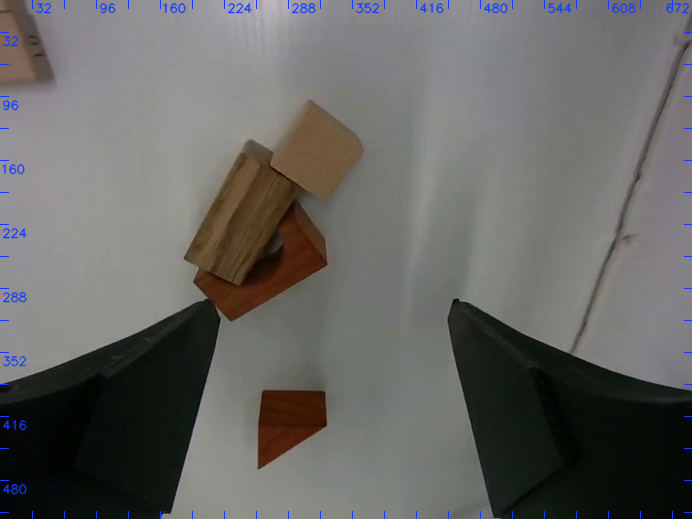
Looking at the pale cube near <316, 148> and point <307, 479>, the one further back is point <307, 479>.
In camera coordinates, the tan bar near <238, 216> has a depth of 190 mm.
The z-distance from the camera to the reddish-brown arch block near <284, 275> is 206 mm.
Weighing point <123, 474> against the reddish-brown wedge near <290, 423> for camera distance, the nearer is point <123, 474>.
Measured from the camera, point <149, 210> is 215 mm away.
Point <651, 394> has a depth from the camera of 67 mm.
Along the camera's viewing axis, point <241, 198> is 186 mm out.
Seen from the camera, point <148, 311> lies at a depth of 243 mm.
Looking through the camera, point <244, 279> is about 210 mm away.
